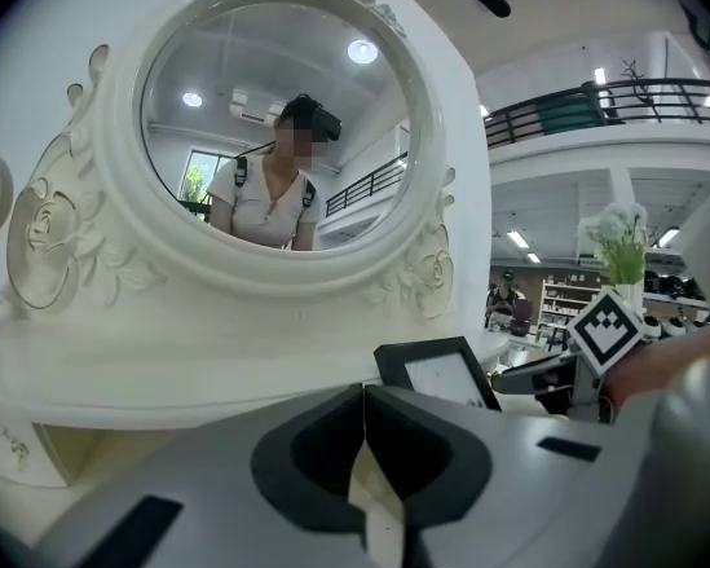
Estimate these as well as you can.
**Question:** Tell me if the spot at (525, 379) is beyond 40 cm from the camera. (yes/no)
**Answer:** No

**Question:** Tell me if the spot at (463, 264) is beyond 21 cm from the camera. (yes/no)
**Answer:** Yes

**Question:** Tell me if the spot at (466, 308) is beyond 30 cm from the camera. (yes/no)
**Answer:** Yes

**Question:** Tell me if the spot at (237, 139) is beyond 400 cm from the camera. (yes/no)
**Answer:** No

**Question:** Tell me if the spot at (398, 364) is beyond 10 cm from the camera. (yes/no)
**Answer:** Yes

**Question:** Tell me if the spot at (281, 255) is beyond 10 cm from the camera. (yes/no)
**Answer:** Yes

